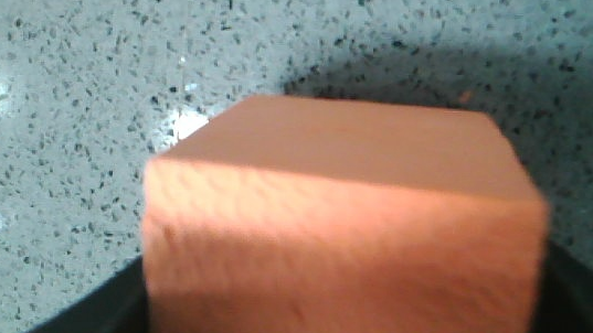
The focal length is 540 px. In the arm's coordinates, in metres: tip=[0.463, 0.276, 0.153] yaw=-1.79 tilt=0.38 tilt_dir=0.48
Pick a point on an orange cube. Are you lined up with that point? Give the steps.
Orange cube: at (341, 229)
Where the gripper would land: (357, 255)
Gap right in the image ≈ 0.006 m, ignoring height (the point only appears left of the landing spot because of the viewpoint)
Gap up in the image ≈ 0.016 m
Image right, in the arm's axes = (cos(yaw), sin(yaw)) = (cos(-1.79), sin(-1.79)) = (-0.217, -0.976)
Image up, in the arm's axes = (-sin(yaw), cos(yaw)) = (0.976, -0.217)
Move = gap right × image right + gap up × image up = 0.006 × (-0.217, -0.976) + 0.016 × (0.976, -0.217) = (0.014, -0.009) m
Goal = tip + move = (0.463, 0.276) + (0.014, -0.009) = (0.477, 0.267) m
Length of the move = √(0.014² + (-0.009)²) = 0.017 m
Lined up (within 0.02 m)? 0.017 < 0.02, so yes
